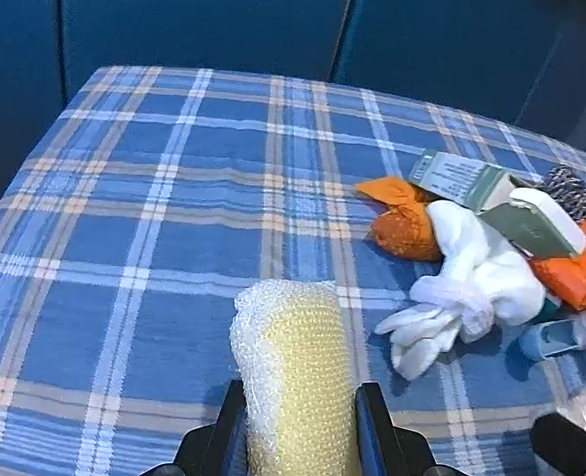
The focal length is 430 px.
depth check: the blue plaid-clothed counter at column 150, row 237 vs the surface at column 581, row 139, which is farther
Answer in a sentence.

The surface at column 581, row 139 is further away.

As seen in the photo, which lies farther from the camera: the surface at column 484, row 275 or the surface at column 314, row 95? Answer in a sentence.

The surface at column 314, row 95 is the more distant one.

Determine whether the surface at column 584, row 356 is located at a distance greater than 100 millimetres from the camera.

Yes.

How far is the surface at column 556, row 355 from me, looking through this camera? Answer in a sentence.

It's 203 millimetres away.

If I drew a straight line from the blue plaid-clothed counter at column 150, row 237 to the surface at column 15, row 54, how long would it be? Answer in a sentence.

The distance is about 397 millimetres.

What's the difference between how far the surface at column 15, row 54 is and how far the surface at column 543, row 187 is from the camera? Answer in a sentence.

The gap is 121 millimetres.

